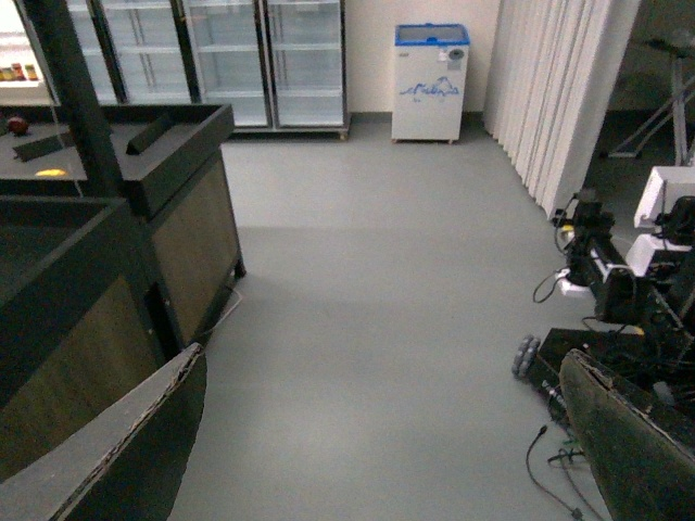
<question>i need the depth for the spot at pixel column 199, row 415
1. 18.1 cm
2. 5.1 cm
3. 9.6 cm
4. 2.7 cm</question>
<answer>3</answer>
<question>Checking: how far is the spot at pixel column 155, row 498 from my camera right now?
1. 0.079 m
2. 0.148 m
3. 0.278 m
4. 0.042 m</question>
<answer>1</answer>
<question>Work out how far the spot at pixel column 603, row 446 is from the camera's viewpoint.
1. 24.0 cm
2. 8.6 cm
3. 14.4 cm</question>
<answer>2</answer>
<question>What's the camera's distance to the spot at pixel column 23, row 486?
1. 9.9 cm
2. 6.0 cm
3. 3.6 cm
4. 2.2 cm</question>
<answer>2</answer>
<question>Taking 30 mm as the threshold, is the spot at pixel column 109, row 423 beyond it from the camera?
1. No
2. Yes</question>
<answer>2</answer>
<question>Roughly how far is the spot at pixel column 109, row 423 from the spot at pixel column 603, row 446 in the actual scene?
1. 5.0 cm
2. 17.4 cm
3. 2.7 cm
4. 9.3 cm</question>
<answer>4</answer>
